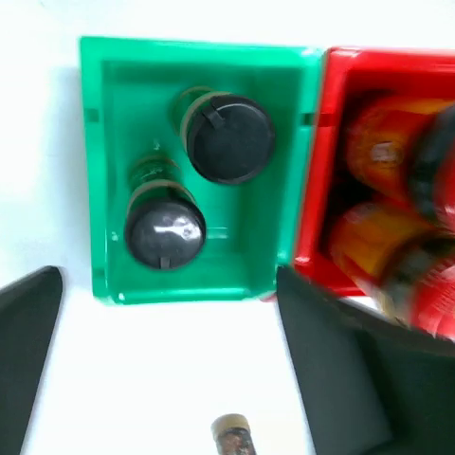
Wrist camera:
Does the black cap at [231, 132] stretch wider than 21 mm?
yes

